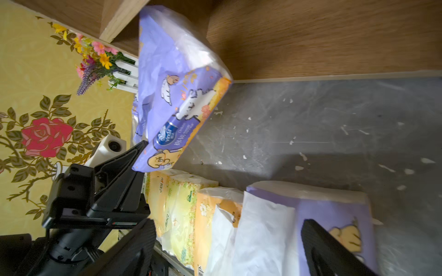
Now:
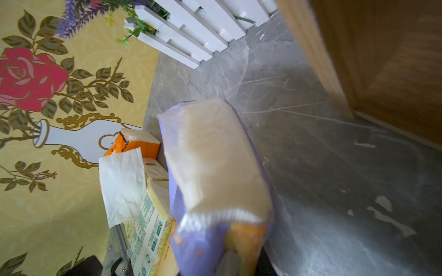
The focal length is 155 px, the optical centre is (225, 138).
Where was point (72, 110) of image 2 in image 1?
[77, 151]
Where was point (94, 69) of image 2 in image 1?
[89, 121]
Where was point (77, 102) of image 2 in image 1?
[80, 145]
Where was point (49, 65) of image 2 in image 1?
[60, 124]
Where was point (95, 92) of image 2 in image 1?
[92, 136]
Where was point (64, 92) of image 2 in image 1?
[71, 140]
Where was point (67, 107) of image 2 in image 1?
[73, 150]
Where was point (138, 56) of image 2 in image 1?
[119, 106]
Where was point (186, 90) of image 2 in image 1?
hidden
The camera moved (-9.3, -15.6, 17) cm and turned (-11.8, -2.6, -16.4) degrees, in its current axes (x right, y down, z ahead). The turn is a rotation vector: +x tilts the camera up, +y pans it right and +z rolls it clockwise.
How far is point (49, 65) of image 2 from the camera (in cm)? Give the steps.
Same point in image 1: (60, 124)
Lens distortion: small, but non-square pixels can throw off triangulation
Depth: about 37.0 cm
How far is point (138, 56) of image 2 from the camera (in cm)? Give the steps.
Same point in image 1: (119, 106)
Lens distortion: small, but non-square pixels can throw off triangulation
Depth: about 47.8 cm
